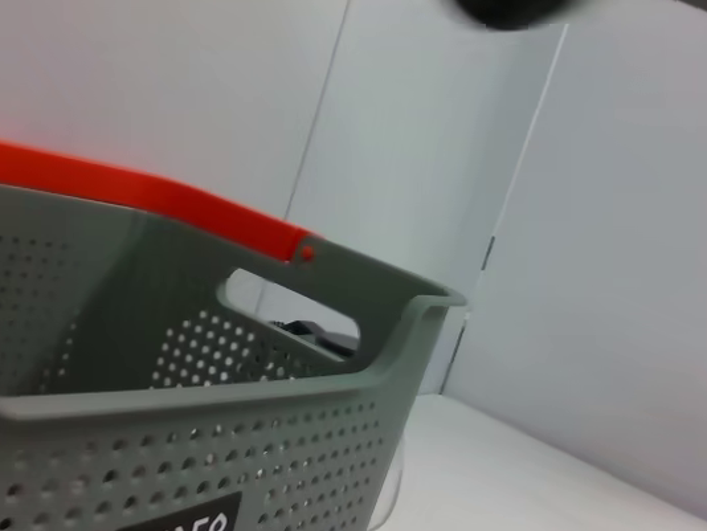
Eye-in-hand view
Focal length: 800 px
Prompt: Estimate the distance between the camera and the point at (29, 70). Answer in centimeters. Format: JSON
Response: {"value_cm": 46}

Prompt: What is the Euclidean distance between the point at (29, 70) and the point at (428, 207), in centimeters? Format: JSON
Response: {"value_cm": 48}

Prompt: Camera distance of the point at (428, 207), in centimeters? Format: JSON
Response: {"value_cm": 86}

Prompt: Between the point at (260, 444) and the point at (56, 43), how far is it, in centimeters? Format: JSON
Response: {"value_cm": 29}

